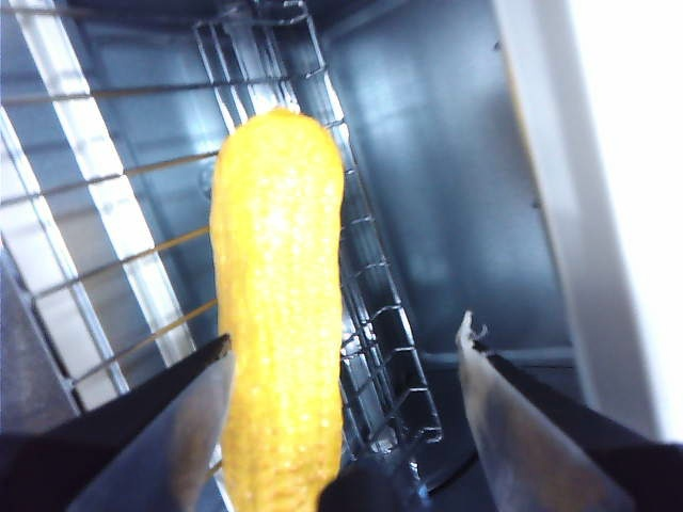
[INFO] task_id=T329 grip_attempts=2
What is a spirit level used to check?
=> It is used to check whether a surface is perfectly horizontal or vertical.
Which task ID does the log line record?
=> T329
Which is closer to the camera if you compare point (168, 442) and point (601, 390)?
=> point (168, 442)
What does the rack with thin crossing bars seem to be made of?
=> It seems to be made of metal wire.
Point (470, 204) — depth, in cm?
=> 29.6
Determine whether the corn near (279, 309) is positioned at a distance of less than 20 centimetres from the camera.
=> yes
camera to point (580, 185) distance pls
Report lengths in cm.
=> 10.3
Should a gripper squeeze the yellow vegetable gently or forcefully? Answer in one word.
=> Gently
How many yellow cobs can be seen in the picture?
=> There is one yellow cob.
